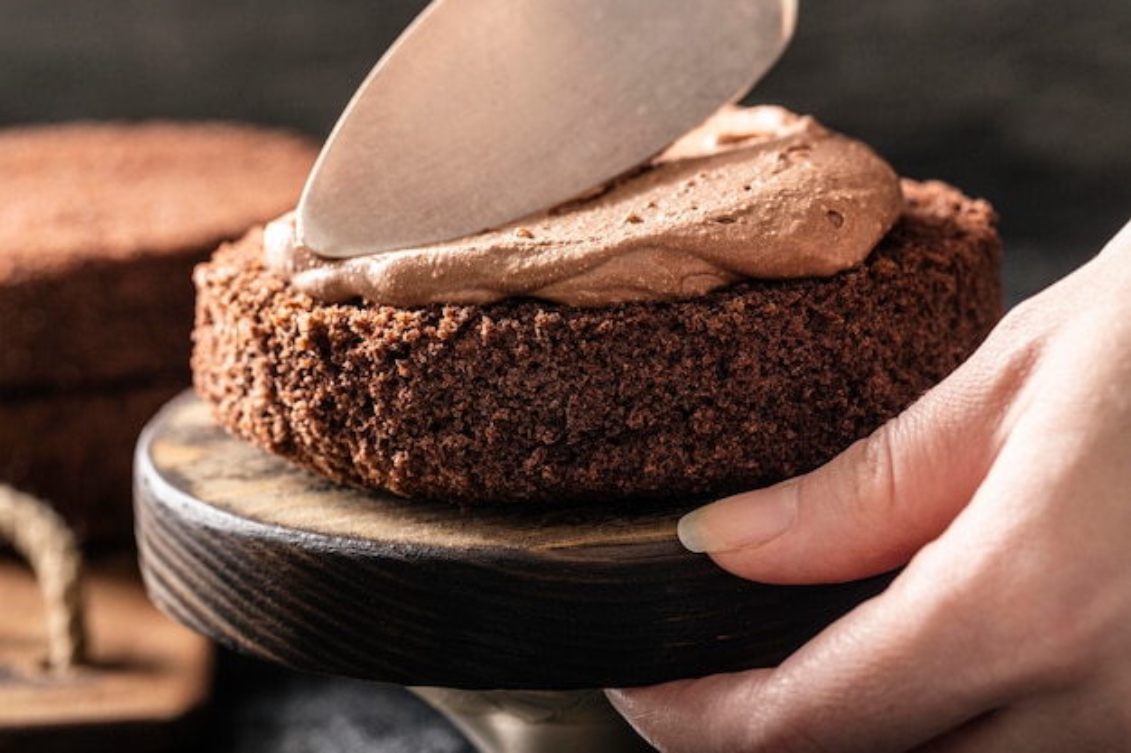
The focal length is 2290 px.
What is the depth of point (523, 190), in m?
0.41
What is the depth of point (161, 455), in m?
0.44
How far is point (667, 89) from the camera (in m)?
0.43
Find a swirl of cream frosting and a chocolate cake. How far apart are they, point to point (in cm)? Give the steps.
Swirl of cream frosting: at (649, 226), depth: about 38.6 cm
Chocolate cake: at (600, 371), depth: about 38.1 cm
Offset across the image: about 2.6 cm
Depth offset = 38.6 - 38.1 = 0.5 cm
Straight-line distance = sqrt(offset across the image^2 + depth offset^2) = sqrt(2.6^2 + 0.5^2) = 2.6 cm
